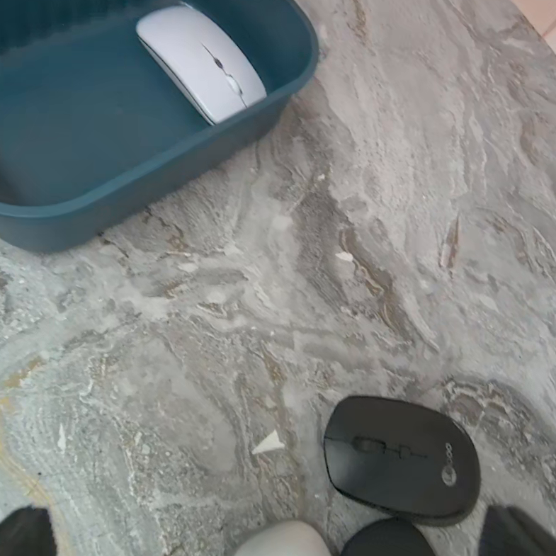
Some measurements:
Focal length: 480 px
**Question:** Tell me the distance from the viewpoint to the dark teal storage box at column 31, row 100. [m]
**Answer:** Approximately 0.316 metres.

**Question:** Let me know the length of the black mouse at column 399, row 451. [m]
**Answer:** Maybe 0.091 metres.

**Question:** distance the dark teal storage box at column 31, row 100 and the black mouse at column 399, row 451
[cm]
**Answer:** 30.8 centimetres

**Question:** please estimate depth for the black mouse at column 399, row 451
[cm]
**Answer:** 26.4 centimetres, roughly.

